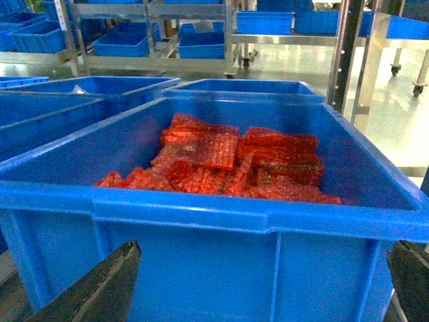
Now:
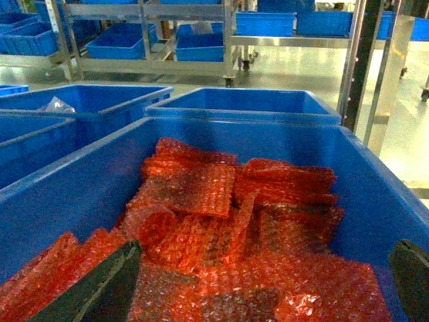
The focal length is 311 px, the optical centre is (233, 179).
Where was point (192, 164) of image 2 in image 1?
[202, 134]
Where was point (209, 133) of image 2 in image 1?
[215, 110]
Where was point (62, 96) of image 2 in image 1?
[82, 85]
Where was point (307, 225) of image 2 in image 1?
[295, 179]
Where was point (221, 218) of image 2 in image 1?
[226, 170]
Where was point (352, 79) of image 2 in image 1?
[339, 70]
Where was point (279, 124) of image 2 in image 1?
[274, 103]
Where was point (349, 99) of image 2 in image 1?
[336, 87]
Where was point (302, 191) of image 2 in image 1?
[291, 152]
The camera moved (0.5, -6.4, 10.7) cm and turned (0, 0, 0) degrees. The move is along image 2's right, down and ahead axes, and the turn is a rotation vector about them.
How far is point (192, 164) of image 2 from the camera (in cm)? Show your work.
Same point in image 1: (202, 134)
Lens distortion: small
Corrected for the turn = (202, 134) rotated by (0, 0, 0) degrees = (202, 134)
Shift in y = 134 - 164 = -30 px
Pixels from centre = 134 - 179 = -45 px
Depth = (focal length · move down - pixels from centre · move ahead) / shift = (311 · (-6.4) - (-45) · 10.7) / (-30) = (-1990.4 - (-481.5)) / (-30) = -1508.9 / (-30) = 50.3 cm
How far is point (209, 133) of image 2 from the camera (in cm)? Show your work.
Same point in image 1: (215, 110)
Lens distortion: small
Corrected for the turn = (215, 110) rotated by (0, 0, 0) degrees = (215, 110)
Shift in y = 110 - 133 = -23 px
Pixels from centre = 110 - 179 = -69 px
Depth = (focal length · move down - pixels from centre · move ahead) / shift = (311 · (-6.4) - (-69) · 10.7) / (-23) = (-1990.4 - (-738.3)) / (-23) = -1252.1 / (-23) = 54.4 cm
